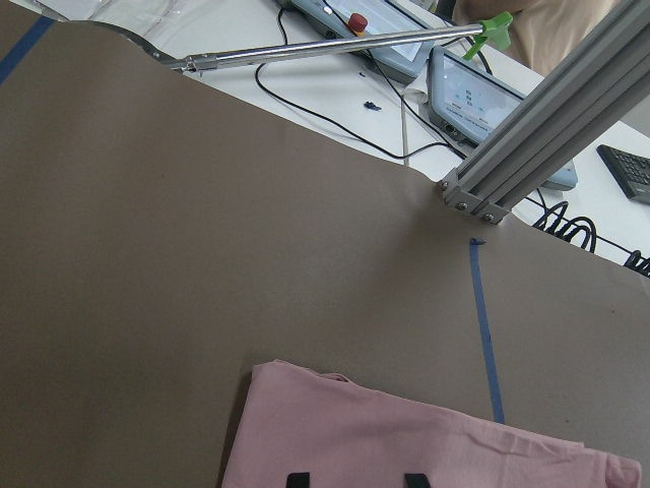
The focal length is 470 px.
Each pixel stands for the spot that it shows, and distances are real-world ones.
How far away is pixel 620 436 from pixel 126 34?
0.638 m

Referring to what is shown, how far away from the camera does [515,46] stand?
3.591 ft

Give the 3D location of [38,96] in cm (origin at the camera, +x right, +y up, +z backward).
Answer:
(-19.7, 10.3, -32.2)

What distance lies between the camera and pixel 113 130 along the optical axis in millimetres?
335

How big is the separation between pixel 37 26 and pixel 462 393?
0.420 metres

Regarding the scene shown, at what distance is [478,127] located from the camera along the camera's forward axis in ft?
2.507

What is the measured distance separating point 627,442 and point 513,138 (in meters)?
0.273

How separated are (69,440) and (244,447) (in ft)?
0.282

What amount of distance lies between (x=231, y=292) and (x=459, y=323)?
7.45 inches

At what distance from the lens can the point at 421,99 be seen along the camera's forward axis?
0.788 metres

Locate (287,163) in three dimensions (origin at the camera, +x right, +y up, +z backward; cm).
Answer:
(-3.2, 7.0, -39.8)

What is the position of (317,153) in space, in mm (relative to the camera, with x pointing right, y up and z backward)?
(-7, 84, -423)

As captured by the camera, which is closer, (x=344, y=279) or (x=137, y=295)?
(x=137, y=295)

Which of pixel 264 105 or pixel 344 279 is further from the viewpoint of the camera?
pixel 264 105

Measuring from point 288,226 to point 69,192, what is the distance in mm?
148

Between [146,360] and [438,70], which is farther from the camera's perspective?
[438,70]

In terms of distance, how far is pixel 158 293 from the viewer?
0.284 metres

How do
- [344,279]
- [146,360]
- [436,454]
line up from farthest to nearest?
[344,279]
[436,454]
[146,360]

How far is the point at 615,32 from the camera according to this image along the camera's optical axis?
321mm

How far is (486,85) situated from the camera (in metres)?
0.870

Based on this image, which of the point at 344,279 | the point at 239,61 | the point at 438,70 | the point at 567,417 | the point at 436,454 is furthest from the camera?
the point at 438,70

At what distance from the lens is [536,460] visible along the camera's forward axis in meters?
0.341

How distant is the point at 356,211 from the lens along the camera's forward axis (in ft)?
1.323
